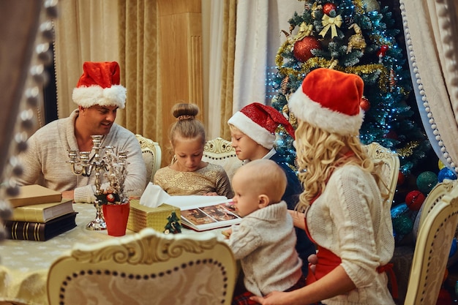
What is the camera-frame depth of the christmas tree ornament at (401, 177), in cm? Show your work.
Opposite edges: (400, 170), (398, 185)
Physical size parallel to the image plane ~ 9.7 cm
Apparent size = sqrt((400 - 398)**2 + (185 - 170)**2) = 15 px
Focal length ~ 520 px
Depth = focal length * physical size / apparent size = 520 * 9.7 / 15 = 336.3 cm
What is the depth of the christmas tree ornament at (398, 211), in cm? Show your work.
Opposite edges: (390, 214), (407, 205)
Physical size parallel to the image plane ~ 11.7 cm
Apparent size = sqrt((407 - 390)**2 + (214 - 205)**2) = 19 px
Depth = focal length * physical size / apparent size = 520 * 11.7 / 19 = 320.2 cm
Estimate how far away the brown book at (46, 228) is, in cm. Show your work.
Opposite edges: (7, 233), (76, 224)
Physical size parallel to the image plane ~ 26.0 cm
Apparent size = sqrt((76 - 7)**2 + (233 - 224)**2) = 70 px
Depth = focal length * physical size / apparent size = 520 * 26.0 / 70 = 193.1 cm
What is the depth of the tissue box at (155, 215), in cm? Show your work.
Opposite edges: (128, 215), (181, 221)
Physical size parallel to the image plane ~ 20.4 cm
Apparent size = sqrt((181 - 128)**2 + (221 - 215)**2) = 53 px
Depth = focal length * physical size / apparent size = 520 * 20.4 / 53 = 200.2 cm
